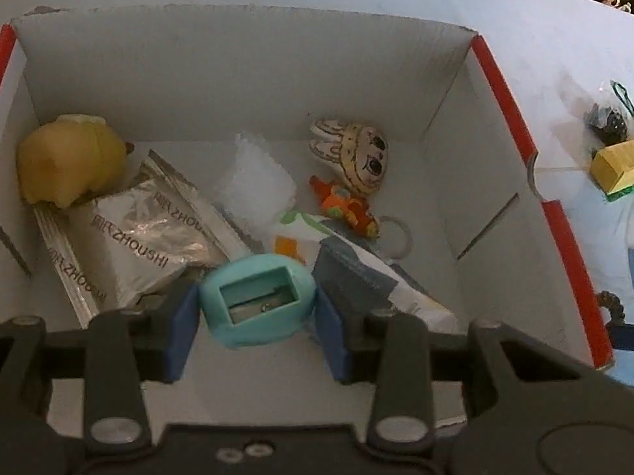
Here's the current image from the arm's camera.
distance from camera to the orange toy ... 273 millimeters
estimated width of the teal keychain seen at (258, 299) ... 31 millimeters
estimated 3D distance, the orange toy seen at (337, 202) to the yellow block seen at (623, 164) ... 264 millimeters
